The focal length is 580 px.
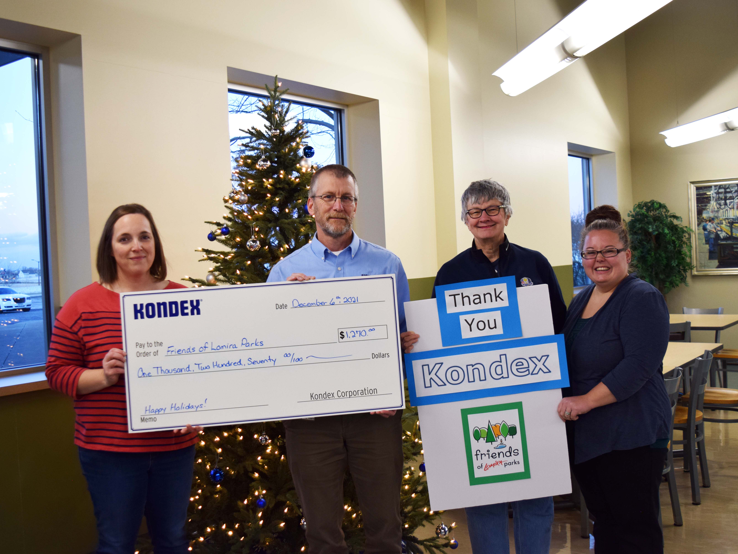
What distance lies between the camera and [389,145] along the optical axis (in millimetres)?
4747

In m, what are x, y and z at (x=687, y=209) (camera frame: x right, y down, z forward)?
(4.57, -0.97, 8.35)

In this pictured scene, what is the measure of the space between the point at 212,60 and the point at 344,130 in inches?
57.6

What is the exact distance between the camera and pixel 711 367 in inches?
217

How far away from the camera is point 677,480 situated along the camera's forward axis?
13.1 feet

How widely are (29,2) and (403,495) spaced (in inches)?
115

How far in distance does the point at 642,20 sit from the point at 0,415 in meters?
9.40

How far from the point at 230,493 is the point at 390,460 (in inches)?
40.3

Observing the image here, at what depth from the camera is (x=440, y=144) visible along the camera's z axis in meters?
5.10

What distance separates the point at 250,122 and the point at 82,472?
2.53 meters

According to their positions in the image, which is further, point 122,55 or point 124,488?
point 122,55

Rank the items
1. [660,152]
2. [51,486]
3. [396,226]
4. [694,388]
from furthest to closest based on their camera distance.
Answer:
[660,152], [396,226], [694,388], [51,486]

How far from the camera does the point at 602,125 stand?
8.14 m

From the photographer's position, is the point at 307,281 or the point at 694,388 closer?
the point at 307,281

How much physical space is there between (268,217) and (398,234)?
2.27 metres

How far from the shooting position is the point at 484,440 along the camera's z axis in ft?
6.52

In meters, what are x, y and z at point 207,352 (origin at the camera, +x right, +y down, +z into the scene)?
(-0.51, 0.24, 1.84)

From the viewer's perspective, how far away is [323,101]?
15.2 feet

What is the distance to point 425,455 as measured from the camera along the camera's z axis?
1998 millimetres

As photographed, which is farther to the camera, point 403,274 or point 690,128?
point 690,128

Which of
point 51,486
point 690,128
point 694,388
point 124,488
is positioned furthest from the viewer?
point 690,128

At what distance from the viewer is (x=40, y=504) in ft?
9.08

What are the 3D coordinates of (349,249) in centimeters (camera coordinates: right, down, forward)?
(-7, -9, 200)
